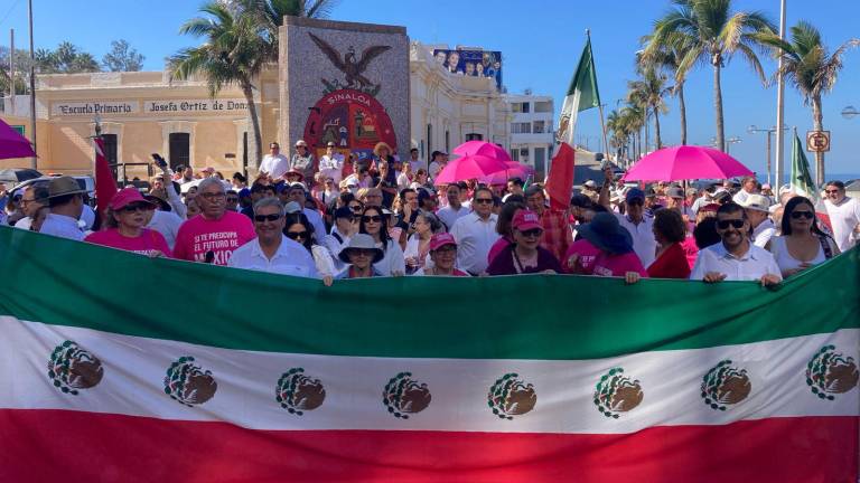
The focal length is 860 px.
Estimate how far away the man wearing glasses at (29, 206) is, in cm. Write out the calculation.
Opposite edges: (40, 183), (28, 229)
Real size ≈ 39.0 cm
Apparent size = √((40 - 28)² + (229 - 183)²) = 48 px
Depth = focal length · real size / apparent size = 860 · 39.0 / 48 = 698.8 cm
